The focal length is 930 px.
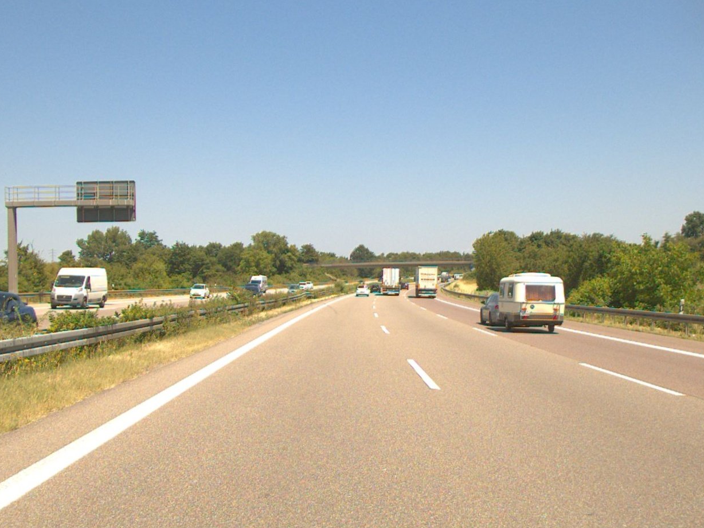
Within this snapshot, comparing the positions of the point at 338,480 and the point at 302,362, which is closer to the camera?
the point at 338,480

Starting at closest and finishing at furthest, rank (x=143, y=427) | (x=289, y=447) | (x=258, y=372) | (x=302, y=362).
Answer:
(x=289, y=447)
(x=143, y=427)
(x=258, y=372)
(x=302, y=362)

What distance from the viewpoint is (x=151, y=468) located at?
7.74m

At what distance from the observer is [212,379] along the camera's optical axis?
49.8 ft

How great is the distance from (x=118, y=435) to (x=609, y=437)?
16.8 ft

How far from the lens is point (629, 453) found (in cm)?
871

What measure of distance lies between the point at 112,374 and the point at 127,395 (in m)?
2.46

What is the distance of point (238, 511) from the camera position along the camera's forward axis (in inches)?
250

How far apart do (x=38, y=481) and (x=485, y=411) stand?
233 inches

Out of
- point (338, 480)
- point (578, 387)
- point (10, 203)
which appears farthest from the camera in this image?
point (10, 203)

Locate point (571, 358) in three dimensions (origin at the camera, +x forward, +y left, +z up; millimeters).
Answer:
(21025, -5004, -2053)

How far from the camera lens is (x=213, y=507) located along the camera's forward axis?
641 cm

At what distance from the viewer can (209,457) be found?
827 cm

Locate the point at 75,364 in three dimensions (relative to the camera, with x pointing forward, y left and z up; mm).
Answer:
(15593, 4656, -1611)

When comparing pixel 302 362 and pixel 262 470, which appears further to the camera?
pixel 302 362

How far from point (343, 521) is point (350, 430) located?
3.82 m

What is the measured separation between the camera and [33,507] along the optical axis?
639 cm

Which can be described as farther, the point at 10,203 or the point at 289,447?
the point at 10,203

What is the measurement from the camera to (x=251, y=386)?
14349 millimetres

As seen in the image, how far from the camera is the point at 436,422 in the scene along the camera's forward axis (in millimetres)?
10599

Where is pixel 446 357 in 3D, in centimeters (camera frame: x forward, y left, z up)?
(2086, -213, -201)

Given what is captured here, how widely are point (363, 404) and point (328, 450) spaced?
140 inches

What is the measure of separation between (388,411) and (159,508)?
5350 mm
